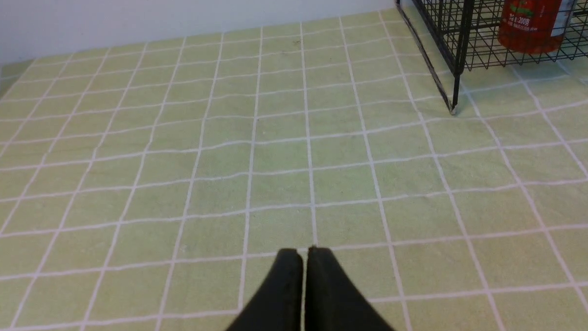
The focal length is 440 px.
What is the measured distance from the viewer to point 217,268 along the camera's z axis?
0.290 metres

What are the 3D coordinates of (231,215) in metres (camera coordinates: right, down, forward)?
(-0.046, 0.037, 0.324)

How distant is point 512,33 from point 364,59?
14.1 centimetres

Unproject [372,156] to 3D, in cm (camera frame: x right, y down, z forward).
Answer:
(6.3, -0.7, 35.5)

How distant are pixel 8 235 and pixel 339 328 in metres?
0.344

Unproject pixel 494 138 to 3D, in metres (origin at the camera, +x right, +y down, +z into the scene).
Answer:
(0.159, -0.022, 0.353)

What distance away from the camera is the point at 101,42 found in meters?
0.569

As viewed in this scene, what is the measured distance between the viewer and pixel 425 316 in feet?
0.817

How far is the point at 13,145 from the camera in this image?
0.428 metres

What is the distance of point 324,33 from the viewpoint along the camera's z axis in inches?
20.84

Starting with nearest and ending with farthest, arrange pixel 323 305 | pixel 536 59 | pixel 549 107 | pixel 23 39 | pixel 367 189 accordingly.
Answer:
pixel 323 305 → pixel 367 189 → pixel 549 107 → pixel 536 59 → pixel 23 39

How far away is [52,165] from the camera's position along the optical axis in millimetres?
396

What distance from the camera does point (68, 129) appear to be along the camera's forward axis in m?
0.437

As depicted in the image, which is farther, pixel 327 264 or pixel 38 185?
pixel 38 185

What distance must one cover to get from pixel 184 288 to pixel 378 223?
0.442 ft

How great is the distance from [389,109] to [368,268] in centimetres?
17.2

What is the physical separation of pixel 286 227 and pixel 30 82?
0.399m

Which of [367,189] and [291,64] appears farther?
[291,64]

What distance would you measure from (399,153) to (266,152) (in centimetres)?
10.9

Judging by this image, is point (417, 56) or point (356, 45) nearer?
point (417, 56)

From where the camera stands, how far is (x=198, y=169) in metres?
0.368

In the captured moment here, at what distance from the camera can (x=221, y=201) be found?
336mm

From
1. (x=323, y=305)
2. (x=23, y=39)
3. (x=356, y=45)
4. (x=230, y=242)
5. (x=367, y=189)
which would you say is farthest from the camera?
(x=23, y=39)
